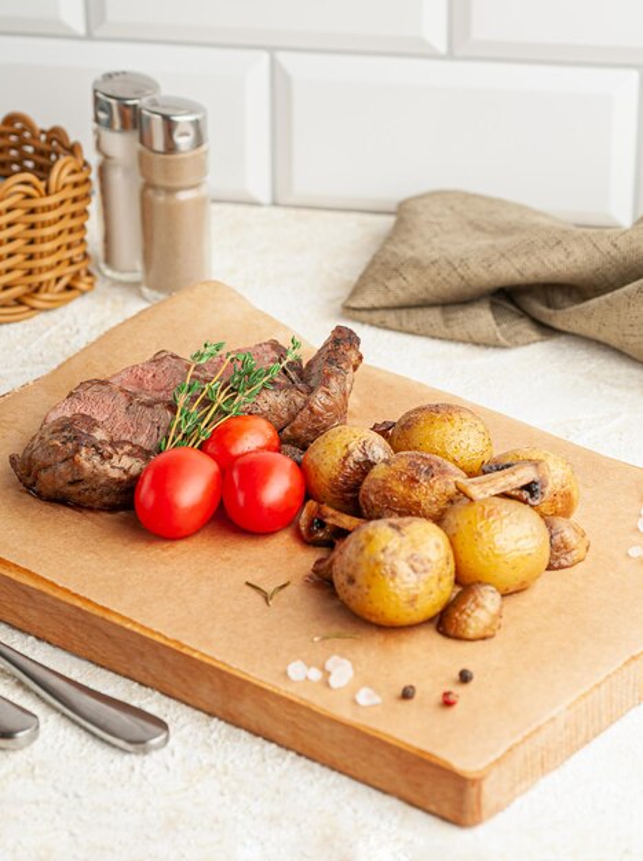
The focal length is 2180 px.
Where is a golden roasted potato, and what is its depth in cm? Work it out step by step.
Location: (394, 571)
Endpoints: (332, 575), (452, 565)
Apparent size = √((452 - 332)² + (575 - 565)²) = 120 px
Physical size ≈ 3.9 cm
Depth = focal length × physical size / apparent size = 2180 × 3.9 / 120 = 70.8 cm
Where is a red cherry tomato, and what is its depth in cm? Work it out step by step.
Location: (178, 493)
Endpoints: (148, 528), (207, 455)
Apparent size = √((207 - 148)² + (528 - 455)²) = 94 px
Physical size ≈ 3.3 cm
Depth = focal length × physical size / apparent size = 2180 × 3.3 / 94 = 76.5 cm
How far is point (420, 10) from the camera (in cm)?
105.3
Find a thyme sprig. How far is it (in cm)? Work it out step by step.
Location: (219, 392)
Endpoints: (160, 444), (295, 339)
Apparent size = √((295 - 160)² + (444 - 339)²) = 171 px
Physical size ≈ 6.4 cm
Depth = focal length × physical size / apparent size = 2180 × 6.4 / 171 = 81.6 cm
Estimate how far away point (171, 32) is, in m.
1.09
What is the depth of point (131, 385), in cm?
82.7
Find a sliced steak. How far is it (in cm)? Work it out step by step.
Location: (145, 409)
Endpoints: (13, 464), (360, 359)
Apparent size = √((360 - 13)² + (464 - 359)²) = 363 px
Physical size ≈ 13.4 cm
Depth = focal length × physical size / apparent size = 2180 × 13.4 / 363 = 80.5 cm
